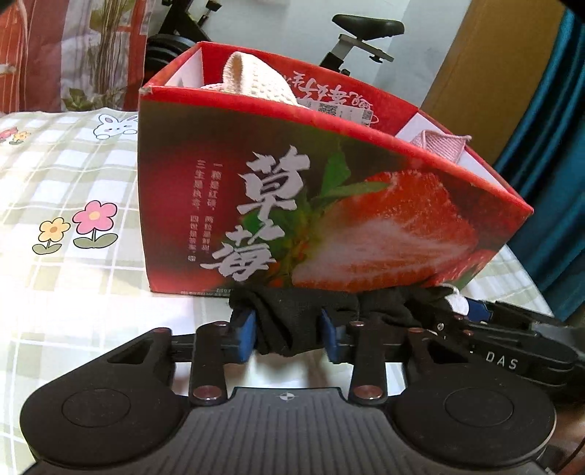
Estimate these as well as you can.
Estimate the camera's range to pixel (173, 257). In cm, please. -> Around 14.7 cm.
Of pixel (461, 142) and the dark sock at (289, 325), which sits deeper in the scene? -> Pixel (461, 142).
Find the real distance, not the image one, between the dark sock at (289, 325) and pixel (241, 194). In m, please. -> Around 0.077 m.
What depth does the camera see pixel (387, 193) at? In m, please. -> Around 0.137 m.
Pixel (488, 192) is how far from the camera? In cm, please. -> Around 15.0 cm.
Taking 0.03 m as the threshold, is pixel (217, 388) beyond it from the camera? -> Yes.
